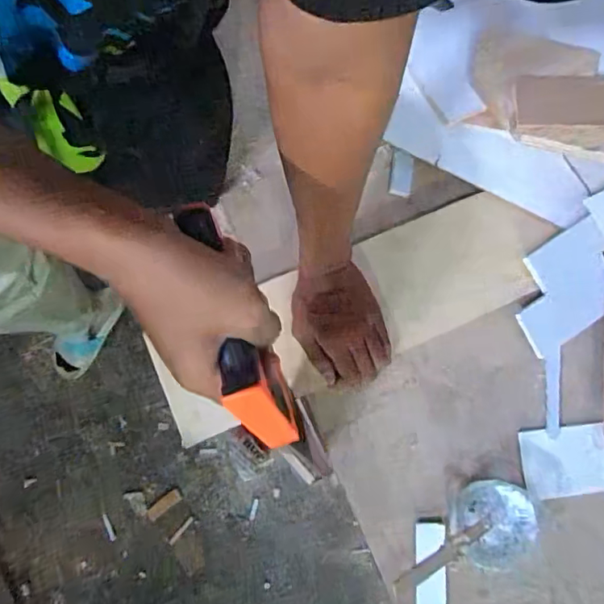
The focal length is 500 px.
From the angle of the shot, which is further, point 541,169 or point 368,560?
point 368,560

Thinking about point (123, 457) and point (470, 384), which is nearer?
point (470, 384)

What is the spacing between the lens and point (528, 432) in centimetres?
52.0

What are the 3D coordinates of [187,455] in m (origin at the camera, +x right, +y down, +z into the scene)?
(-0.284, 0.382, 1.258)

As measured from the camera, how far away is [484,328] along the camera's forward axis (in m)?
0.541

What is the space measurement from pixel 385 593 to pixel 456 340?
35.06 inches

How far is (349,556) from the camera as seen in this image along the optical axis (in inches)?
46.91

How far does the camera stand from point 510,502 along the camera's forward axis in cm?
50.2

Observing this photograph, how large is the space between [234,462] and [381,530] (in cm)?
77.6

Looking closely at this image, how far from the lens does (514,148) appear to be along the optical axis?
1.868 ft

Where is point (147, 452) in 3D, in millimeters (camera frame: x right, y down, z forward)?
(-382, 374, 1257)

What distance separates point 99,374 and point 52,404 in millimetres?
164

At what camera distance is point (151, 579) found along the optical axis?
46.45 inches

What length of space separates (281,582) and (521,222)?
101.5 centimetres

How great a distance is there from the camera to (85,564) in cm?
117.8

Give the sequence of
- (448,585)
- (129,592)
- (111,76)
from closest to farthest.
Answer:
(111,76) < (448,585) < (129,592)

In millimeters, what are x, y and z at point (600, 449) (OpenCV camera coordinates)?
(313, 154, 508)

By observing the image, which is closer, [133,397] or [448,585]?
[448,585]

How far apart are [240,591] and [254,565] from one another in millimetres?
61

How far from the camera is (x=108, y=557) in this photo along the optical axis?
3.901 ft

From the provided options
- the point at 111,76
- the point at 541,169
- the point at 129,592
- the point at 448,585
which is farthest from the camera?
the point at 129,592

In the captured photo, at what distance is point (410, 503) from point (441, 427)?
0.274 feet

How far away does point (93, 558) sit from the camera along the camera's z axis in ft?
3.878
